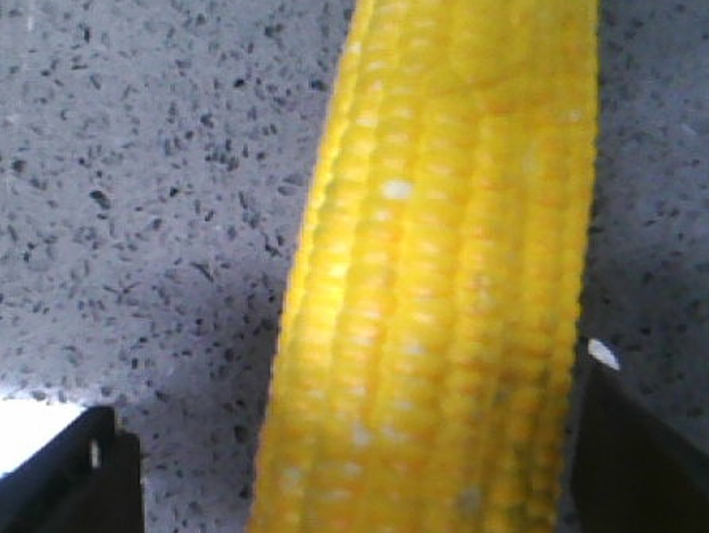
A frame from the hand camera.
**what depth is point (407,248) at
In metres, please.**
0.116

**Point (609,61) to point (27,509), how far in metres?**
0.136

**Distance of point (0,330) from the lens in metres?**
0.156

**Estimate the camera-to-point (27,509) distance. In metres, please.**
0.085

